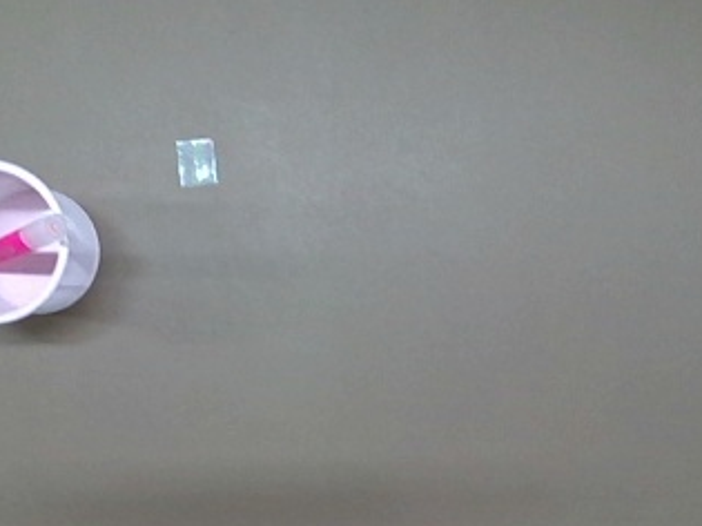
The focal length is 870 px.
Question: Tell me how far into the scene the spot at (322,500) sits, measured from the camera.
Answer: 0.572 m

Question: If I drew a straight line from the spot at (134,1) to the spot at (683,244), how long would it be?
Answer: 0.394 m

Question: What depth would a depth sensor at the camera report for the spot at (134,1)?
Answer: 0.577 m

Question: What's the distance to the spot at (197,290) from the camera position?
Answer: 0.572 m

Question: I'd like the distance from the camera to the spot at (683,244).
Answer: 0.598 m

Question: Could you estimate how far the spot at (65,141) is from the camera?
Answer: 0.569 m

